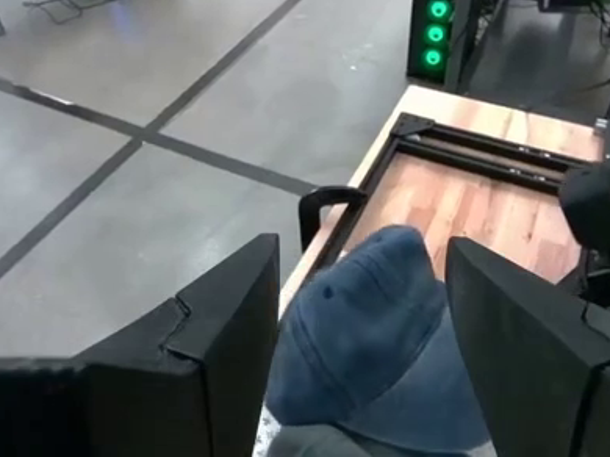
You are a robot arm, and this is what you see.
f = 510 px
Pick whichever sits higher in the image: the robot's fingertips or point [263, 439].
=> the robot's fingertips
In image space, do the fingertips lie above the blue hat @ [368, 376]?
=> yes
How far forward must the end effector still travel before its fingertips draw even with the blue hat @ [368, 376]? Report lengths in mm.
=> 181 millimetres
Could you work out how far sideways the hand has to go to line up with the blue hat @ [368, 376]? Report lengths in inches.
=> 0.8 inches right
